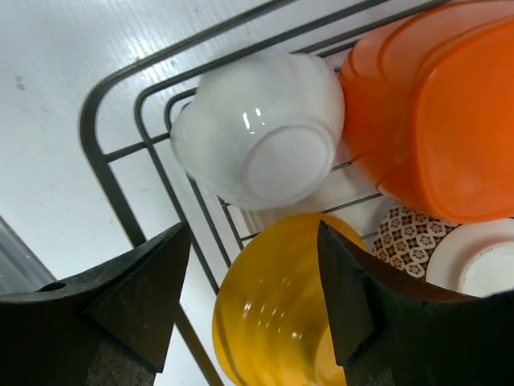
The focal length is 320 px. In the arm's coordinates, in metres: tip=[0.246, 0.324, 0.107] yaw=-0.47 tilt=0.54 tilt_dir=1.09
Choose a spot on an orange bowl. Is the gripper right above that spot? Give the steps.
Orange bowl: at (434, 105)
Where the gripper would land: (253, 210)
Gap right in the image ≈ 0.073 m
Gap up in the image ≈ 0.057 m
Image right, in the arm's axes = (cos(yaw), sin(yaw)) = (cos(-0.47), sin(-0.47)) = (0.892, -0.453)
Image up, in the arm's axes = (-sin(yaw), cos(yaw)) = (0.453, 0.892)
Move = gap right * image right + gap up * image up = 0.073 * (0.892, -0.453) + 0.057 * (0.453, 0.892) = (0.091, 0.018) m
New position = tip + move = (0.246, 0.324) + (0.091, 0.018) = (0.337, 0.342) m
Distance to move = sqrt(0.091^2 + 0.018^2) = 0.093 m
Lined up (within 0.02 m)? 0.093 >= 0.02, so no
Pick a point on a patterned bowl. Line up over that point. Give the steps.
Patterned bowl: at (405, 236)
Where the gripper would land: (253, 210)
Gap right in the image ≈ 0.097 m
Gap up in the image ≈ -0.027 m
Image right, in the arm's axes = (cos(yaw), sin(yaw)) = (cos(-0.47), sin(-0.47)) = (0.892, -0.453)
Image up, in the arm's axes = (-sin(yaw), cos(yaw)) = (0.453, 0.892)
Move = gap right * image right + gap up * image up = 0.097 * (0.892, -0.453) + (-0.027) * (0.453, 0.892) = (0.074, -0.068) m
New position = tip + move = (0.246, 0.324) + (0.074, -0.068) = (0.320, 0.256) m
Distance to move = sqrt(0.074^2 + (-0.068)^2) = 0.100 m
Lined up already (within 0.02 m)? 0.100 >= 0.02, so no
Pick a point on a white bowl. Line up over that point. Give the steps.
White bowl: at (257, 129)
Where the gripper would land: (253, 210)
Gap right in the image ≈ 0.002 m
Gap up in the image ≈ 0.046 m
Image right, in the arm's axes = (cos(yaw), sin(yaw)) = (cos(-0.47), sin(-0.47)) = (0.892, -0.453)
Image up, in the arm's axes = (-sin(yaw), cos(yaw)) = (0.453, 0.892)
Move = gap right * image right + gap up * image up = 0.002 * (0.892, -0.453) + 0.046 * (0.453, 0.892) = (0.023, 0.040) m
New position = tip + move = (0.246, 0.324) + (0.023, 0.040) = (0.269, 0.364) m
Distance to move = sqrt(0.023^2 + 0.040^2) = 0.046 m
Lined up already (within 0.02 m)? 0.046 >= 0.02, so no
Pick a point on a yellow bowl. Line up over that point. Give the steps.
Yellow bowl: at (281, 314)
Where the gripper would land: (253, 210)
Gap right in the image ≈ 0.015 m
Gap up in the image ≈ -0.044 m
Image right, in the arm's axes = (cos(yaw), sin(yaw)) = (cos(-0.47), sin(-0.47)) = (0.892, -0.453)
Image up, in the arm's axes = (-sin(yaw), cos(yaw)) = (0.453, 0.892)
Move = gap right * image right + gap up * image up = 0.015 * (0.892, -0.453) + (-0.044) * (0.453, 0.892) = (-0.007, -0.046) m
New position = tip + move = (0.246, 0.324) + (-0.007, -0.046) = (0.239, 0.278) m
Distance to move = sqrt((-0.007)^2 + (-0.046)^2) = 0.047 m
Lined up already (within 0.02 m)? 0.047 >= 0.02, so no
